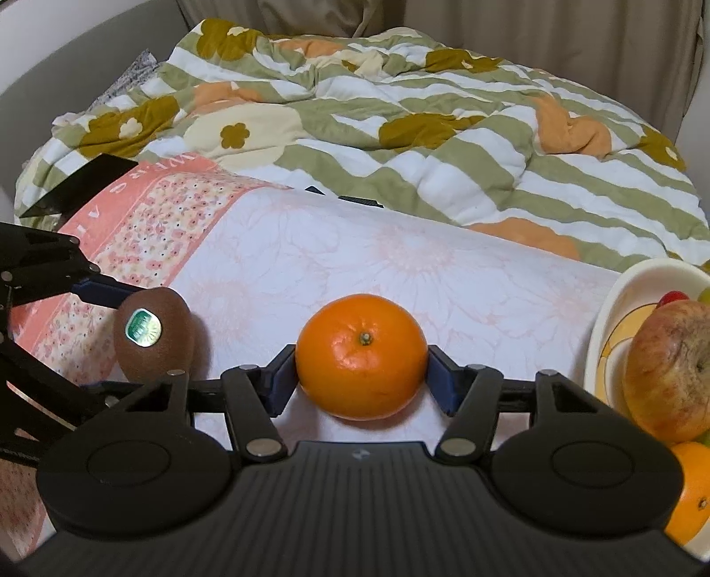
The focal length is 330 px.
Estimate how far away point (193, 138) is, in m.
0.624
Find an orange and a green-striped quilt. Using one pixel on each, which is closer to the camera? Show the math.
Orange: at (360, 351), depth ≈ 11.7 cm
Green-striped quilt: at (410, 123), depth ≈ 58.9 cm
Comparison: 11.7 < 58.9
Closer: orange
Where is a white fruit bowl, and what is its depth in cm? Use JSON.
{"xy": [632, 299], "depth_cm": 15.2}
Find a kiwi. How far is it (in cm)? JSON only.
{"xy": [154, 325], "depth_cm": 14.5}
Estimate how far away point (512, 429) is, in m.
0.132
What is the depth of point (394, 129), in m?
0.585
